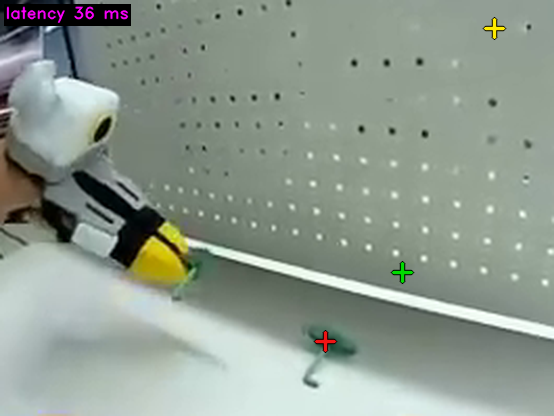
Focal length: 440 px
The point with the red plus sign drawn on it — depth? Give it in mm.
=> roughly 339 millimeters
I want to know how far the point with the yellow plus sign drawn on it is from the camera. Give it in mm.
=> roughly 247 millimeters
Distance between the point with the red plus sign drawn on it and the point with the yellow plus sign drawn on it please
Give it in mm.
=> roughly 261 millimeters
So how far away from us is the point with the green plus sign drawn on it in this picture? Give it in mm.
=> roughly 368 millimeters
